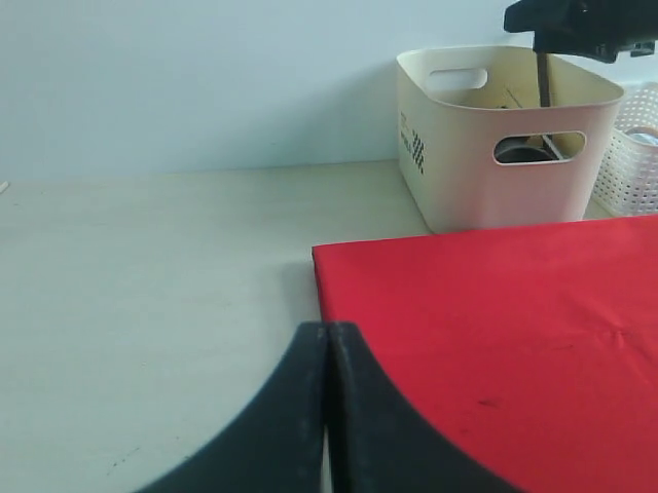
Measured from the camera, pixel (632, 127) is 683 millimetres away.
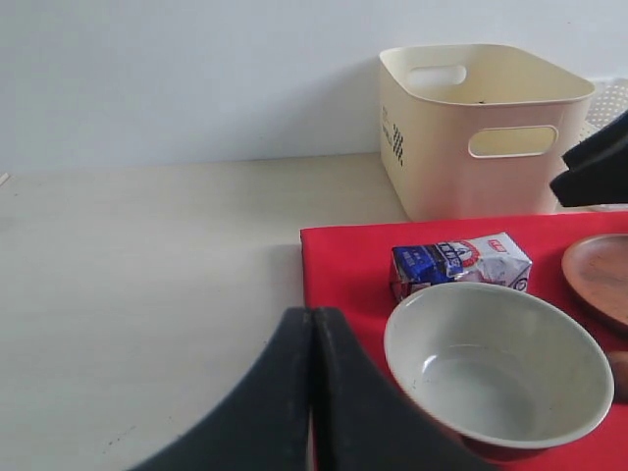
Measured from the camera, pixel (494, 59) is 609 millimetres away.
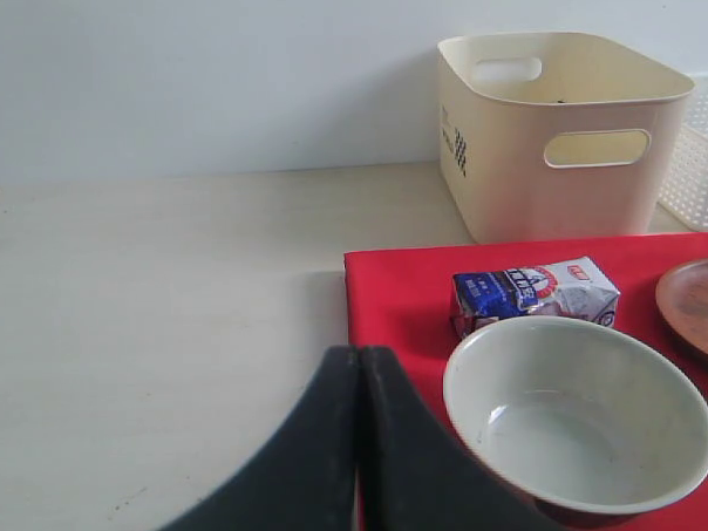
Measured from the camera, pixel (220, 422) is 359 millimetres away.
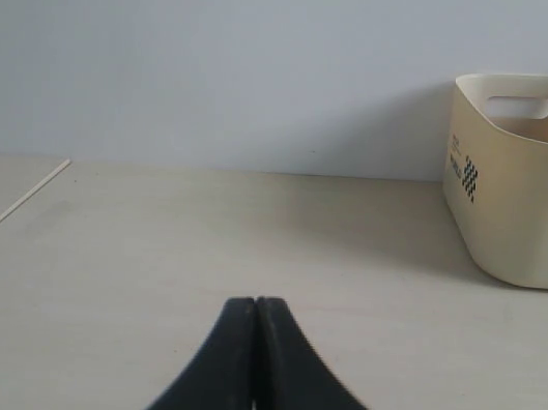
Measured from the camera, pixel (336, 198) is 636 millimetres away.
